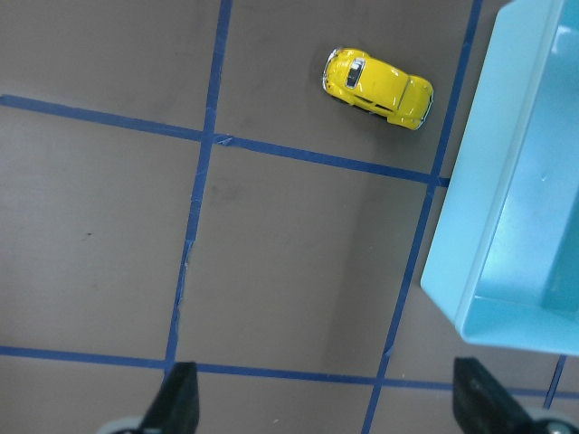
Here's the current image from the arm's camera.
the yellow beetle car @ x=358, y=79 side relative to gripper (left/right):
right
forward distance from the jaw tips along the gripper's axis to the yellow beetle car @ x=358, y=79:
9.2in
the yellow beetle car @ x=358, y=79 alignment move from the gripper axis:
right: 1.9in and up: 6.1in
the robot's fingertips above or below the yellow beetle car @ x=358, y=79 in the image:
below
